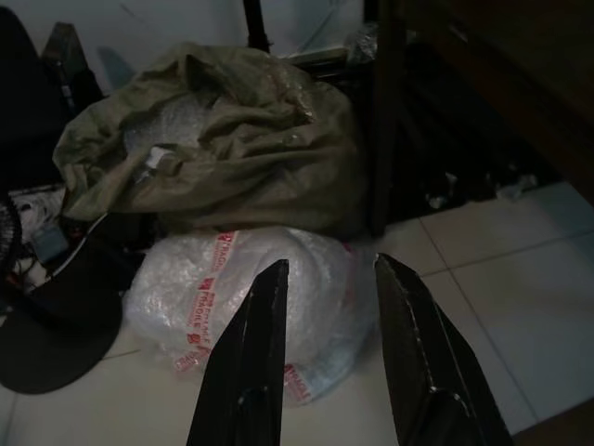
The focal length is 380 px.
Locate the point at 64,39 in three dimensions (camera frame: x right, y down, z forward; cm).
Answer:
(-68.9, -52.5, 109.5)

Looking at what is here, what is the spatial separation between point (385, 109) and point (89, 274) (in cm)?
84.8

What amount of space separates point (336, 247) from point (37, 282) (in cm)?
81.6

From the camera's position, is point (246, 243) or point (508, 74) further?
point (246, 243)

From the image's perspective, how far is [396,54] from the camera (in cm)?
64.8

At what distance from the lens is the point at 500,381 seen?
799mm

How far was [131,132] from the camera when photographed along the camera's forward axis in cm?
77.5

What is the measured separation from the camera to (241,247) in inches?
28.14

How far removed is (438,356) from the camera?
73 millimetres

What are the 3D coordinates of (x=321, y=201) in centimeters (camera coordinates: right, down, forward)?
(3.6, -4.2, 76.7)

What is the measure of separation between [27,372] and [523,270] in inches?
46.54

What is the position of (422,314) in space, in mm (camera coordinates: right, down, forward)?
(25, 20, 81)

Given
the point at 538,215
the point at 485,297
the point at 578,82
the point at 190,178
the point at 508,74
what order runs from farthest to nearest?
the point at 538,215, the point at 485,297, the point at 190,178, the point at 508,74, the point at 578,82

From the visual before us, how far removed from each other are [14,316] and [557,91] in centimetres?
115.7

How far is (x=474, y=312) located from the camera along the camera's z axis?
883mm

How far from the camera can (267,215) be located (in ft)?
2.470

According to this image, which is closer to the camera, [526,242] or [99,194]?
[99,194]

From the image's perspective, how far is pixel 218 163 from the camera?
2.146 feet

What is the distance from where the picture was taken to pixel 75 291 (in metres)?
0.970

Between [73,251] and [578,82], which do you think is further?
[73,251]

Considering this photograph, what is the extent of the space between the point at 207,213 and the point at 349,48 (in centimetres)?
90.7

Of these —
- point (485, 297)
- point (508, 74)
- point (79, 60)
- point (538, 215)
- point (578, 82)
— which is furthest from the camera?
point (79, 60)

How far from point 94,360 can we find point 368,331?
623 mm
